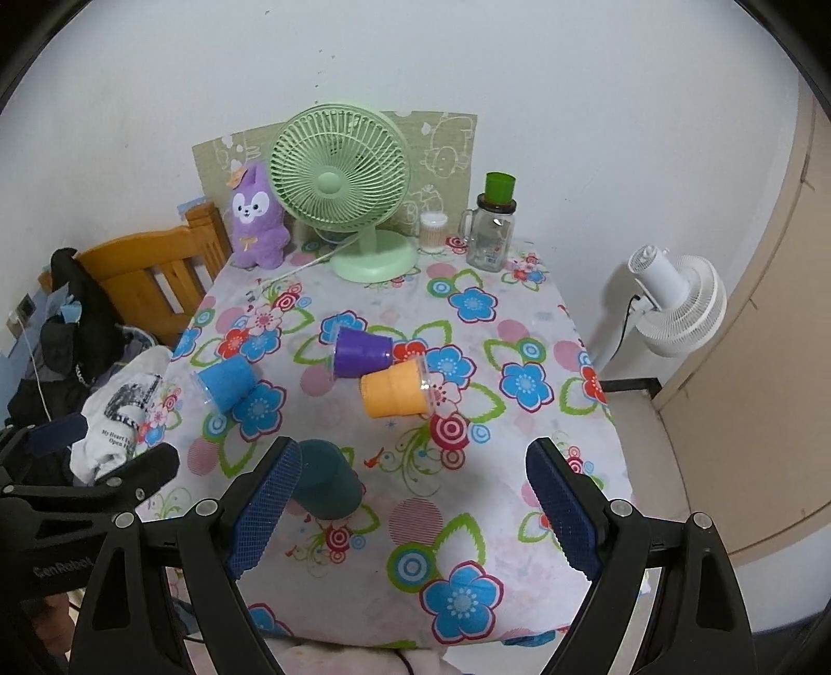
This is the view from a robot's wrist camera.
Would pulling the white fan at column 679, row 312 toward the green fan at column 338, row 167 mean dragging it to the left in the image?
Yes

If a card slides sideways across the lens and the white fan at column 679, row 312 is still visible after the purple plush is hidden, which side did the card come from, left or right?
Left

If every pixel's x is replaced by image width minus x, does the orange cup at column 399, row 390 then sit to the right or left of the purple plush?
Left

